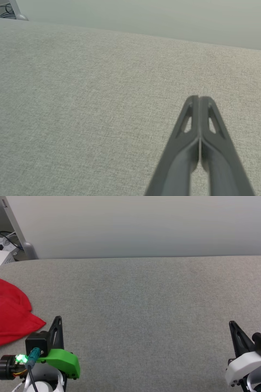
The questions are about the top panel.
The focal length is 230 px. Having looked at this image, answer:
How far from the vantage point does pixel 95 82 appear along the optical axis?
34.5cm

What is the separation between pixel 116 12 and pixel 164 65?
0.407 m

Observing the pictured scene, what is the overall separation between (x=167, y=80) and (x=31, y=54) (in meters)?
0.232

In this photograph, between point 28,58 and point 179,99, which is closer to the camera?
point 179,99

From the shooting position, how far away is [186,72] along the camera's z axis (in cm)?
34.7

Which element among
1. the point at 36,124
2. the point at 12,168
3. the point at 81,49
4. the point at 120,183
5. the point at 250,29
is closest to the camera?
the point at 120,183

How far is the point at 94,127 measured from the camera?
28.6 centimetres

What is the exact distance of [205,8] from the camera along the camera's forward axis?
1.891ft

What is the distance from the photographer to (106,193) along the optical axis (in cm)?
23.0

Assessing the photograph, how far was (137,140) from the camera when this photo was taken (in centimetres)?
26.4

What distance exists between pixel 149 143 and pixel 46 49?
266 millimetres

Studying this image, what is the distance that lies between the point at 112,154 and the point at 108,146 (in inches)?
0.40

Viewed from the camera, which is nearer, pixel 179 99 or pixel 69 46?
pixel 179 99

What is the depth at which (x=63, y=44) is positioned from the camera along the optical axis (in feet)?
1.457

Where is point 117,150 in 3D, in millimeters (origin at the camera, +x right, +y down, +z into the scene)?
(-12, 55, 259)

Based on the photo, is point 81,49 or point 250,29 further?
point 250,29

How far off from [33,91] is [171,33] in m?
0.445

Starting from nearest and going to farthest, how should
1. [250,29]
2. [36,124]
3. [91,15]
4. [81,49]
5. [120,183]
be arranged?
[120,183]
[36,124]
[81,49]
[250,29]
[91,15]

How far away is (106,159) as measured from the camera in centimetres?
25.4

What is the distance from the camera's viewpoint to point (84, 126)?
0.289m

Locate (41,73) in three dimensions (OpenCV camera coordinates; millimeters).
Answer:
(-125, -36, 375)

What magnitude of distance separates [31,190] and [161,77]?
199 millimetres

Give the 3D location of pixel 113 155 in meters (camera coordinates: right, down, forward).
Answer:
(-0.016, 0.059, 0.256)
